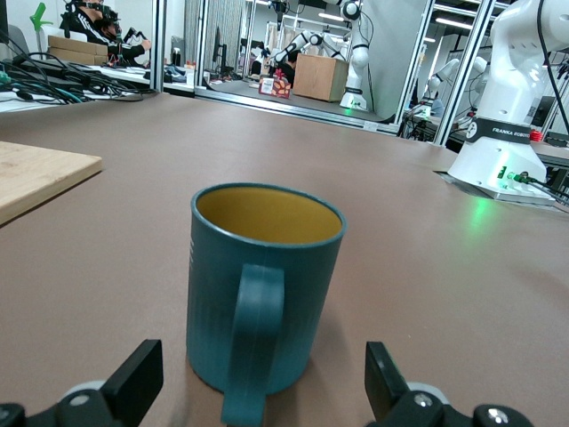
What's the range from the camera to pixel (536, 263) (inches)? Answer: Roughly 16.7 inches from the viewpoint.
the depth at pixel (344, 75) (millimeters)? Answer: Roughly 2640 millimeters.
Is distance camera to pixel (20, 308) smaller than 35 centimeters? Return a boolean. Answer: True
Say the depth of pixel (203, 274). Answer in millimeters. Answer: It's about 159 millimeters away.
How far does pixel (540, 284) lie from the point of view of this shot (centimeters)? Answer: Pixel (540, 284) sits about 37.2 centimeters away.
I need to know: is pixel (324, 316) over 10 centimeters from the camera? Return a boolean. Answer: True
